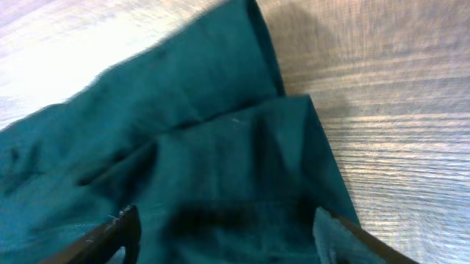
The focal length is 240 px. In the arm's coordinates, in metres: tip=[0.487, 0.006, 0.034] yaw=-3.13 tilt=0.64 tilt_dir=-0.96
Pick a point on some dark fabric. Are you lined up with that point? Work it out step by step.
Dark fabric: at (183, 140)
Spot straight below the gripper: (257, 202)
Error right in the picture ≈ -0.047 m
Error up in the picture ≈ 0.033 m
Picture right, in the arm's axes = (cos(yaw), sin(yaw)) = (cos(-3.13), sin(-3.13)) = (-1.000, -0.012)
Picture up, in the arm's axes = (-sin(yaw), cos(yaw)) = (0.012, -1.000)
Move = error right * picture right + error up * picture up = -0.047 * (-1.000, -0.012) + 0.033 * (0.012, -1.000) = (0.047, -0.032) m
New position = tip + move = (0.487, 0.006) + (0.047, -0.032) = (0.534, -0.026) m
Length of the move = sqrt(0.047^2 + (-0.032)^2) = 0.057 m
Lined up (within 0.02 m)? 0.057 >= 0.02, so no
